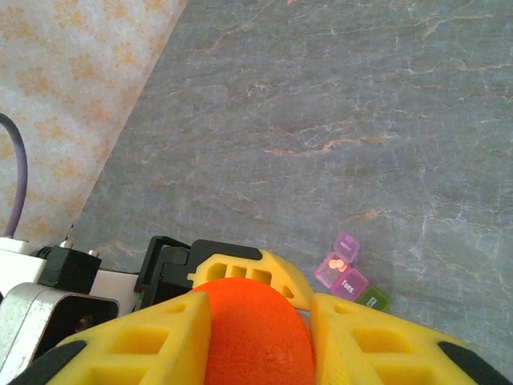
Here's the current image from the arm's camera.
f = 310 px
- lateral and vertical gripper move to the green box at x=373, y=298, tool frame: right: 12.4 cm, down: 18.4 cm
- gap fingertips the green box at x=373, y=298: 29.0 cm
